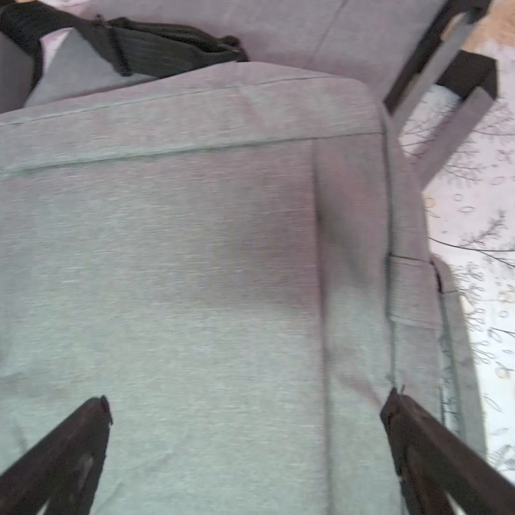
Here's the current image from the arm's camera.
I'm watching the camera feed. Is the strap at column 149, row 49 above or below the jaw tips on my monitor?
above
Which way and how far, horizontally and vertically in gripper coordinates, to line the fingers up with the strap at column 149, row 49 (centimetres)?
8.0 cm to the left, 12.1 cm up
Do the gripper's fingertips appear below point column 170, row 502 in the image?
no
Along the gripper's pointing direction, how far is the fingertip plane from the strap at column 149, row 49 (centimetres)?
21.2 cm
